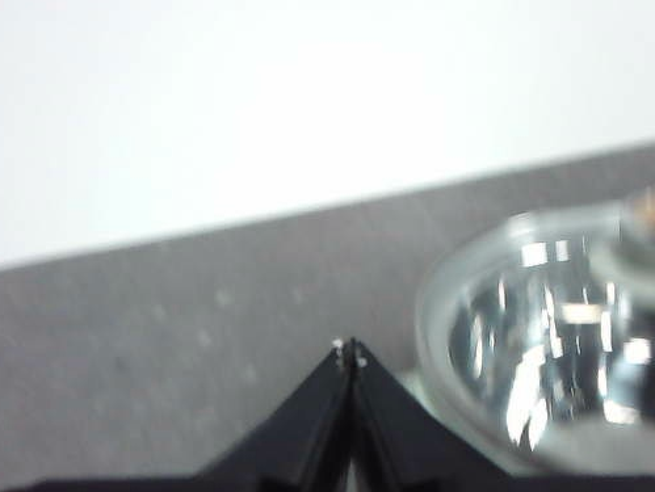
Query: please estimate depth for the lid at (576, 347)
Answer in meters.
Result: Roughly 0.372 meters.
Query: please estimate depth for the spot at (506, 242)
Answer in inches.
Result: Roughly 14.4 inches.
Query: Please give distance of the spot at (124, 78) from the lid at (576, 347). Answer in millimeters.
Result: Approximately 570 millimeters.
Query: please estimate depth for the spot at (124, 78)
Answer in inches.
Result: Roughly 27.5 inches.
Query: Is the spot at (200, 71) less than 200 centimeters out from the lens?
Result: Yes.
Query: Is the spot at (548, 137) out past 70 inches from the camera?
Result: No.
